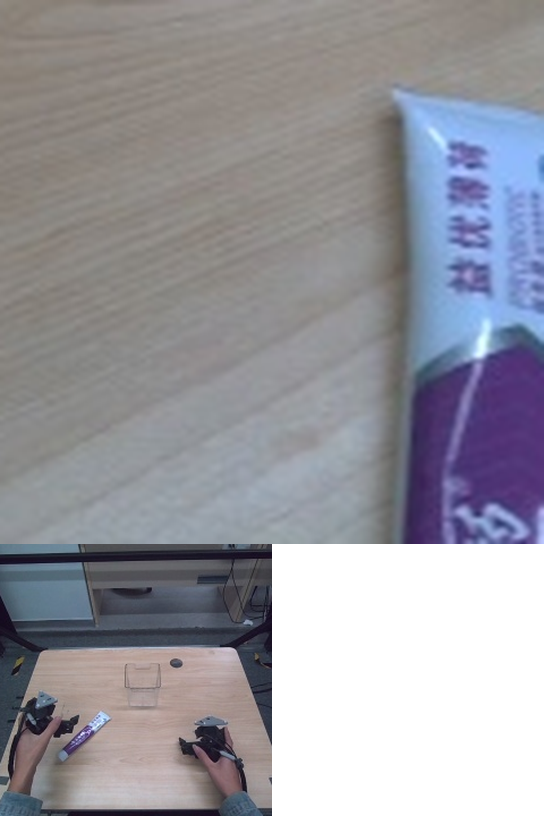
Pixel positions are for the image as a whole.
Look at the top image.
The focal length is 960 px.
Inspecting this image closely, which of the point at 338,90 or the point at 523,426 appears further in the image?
the point at 338,90

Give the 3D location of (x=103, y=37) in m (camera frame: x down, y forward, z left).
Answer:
(-0.059, 0.237, 0.043)

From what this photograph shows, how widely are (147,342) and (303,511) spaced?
4.5 centimetres

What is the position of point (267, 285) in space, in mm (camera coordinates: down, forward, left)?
(3, 210, 2)

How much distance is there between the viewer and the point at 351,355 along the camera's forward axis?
0.20m

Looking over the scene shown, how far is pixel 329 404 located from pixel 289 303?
2.3 centimetres

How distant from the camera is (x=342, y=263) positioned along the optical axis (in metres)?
0.21

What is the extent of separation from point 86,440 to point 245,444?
0.03 metres

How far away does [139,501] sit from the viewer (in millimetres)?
187

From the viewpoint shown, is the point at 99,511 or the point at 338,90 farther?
the point at 338,90

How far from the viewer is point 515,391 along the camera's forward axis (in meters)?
0.18

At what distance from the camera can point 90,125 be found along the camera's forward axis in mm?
224

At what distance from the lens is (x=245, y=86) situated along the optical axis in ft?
0.77

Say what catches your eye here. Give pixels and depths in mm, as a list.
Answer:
- tube [506,396]: 183 mm

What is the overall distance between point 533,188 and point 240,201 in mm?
62

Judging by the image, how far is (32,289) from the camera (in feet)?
0.67

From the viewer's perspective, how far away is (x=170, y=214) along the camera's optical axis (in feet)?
0.71

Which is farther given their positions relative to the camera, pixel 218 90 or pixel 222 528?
pixel 218 90
